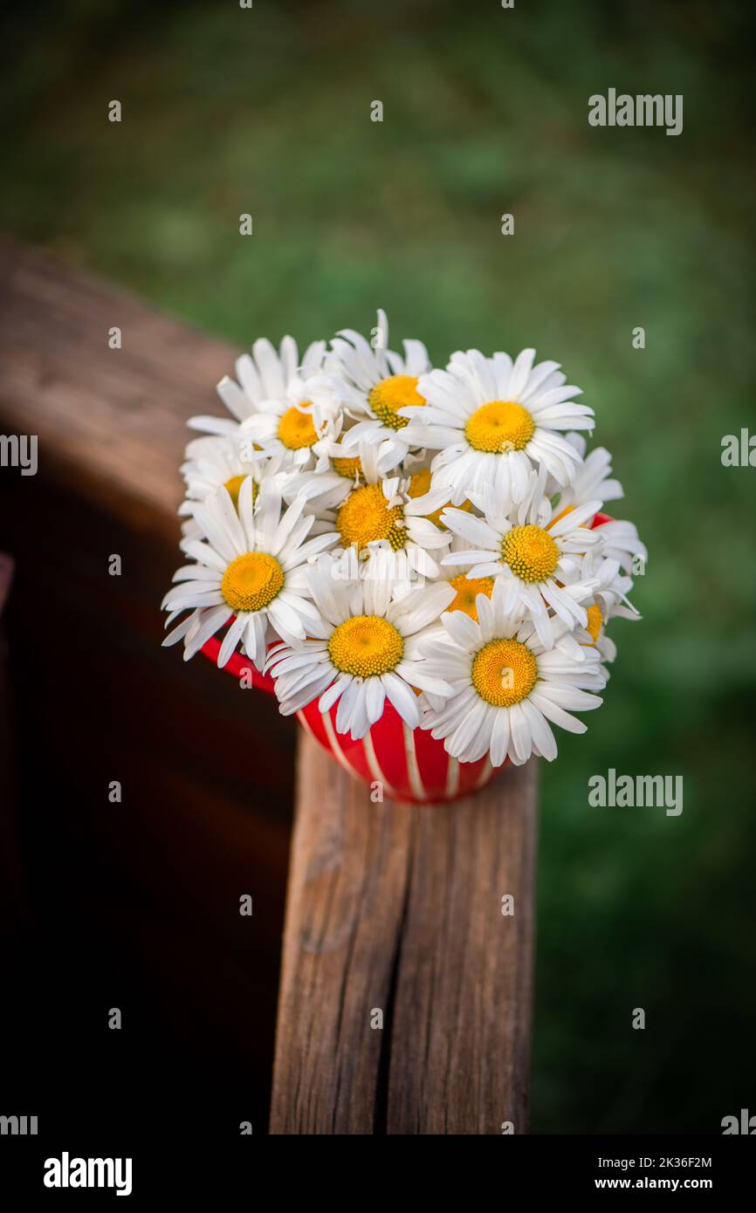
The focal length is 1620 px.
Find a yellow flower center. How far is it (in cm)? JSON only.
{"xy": [366, 647], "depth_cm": 55.7}
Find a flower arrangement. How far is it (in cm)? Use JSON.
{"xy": [404, 552], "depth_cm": 56.0}
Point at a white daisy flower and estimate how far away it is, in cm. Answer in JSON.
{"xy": [245, 574], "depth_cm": 56.7}
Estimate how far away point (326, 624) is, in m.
0.561
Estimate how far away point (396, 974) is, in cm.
64.2
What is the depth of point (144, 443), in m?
0.767
